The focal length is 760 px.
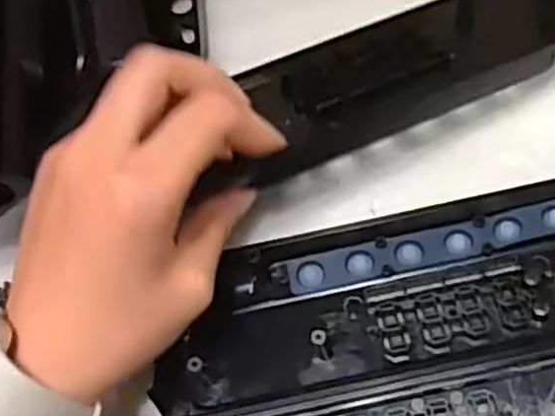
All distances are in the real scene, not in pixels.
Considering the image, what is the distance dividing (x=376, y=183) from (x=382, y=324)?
73 mm

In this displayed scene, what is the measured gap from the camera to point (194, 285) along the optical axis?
11.19 inches

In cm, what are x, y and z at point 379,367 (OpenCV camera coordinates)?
(4.2, 6.6, 30.3)

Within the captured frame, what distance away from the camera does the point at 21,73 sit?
34.2 centimetres

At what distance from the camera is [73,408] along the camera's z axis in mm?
269

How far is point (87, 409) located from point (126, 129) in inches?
3.94

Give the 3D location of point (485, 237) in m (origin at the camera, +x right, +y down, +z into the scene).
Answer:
(0.091, 0.013, 0.321)

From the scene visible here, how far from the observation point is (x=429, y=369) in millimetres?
297

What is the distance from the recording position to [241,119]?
11.07 inches

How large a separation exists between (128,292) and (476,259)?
0.145 metres

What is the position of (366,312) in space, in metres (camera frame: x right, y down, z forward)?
(0.038, 0.045, 0.316)

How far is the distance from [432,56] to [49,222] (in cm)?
18.7

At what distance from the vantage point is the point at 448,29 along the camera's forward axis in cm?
36.1

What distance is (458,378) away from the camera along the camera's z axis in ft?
0.962

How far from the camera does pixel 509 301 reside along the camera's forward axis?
301 mm

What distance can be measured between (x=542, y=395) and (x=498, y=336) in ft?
0.097

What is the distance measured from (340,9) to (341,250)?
0.137 meters

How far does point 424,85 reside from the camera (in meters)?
0.347
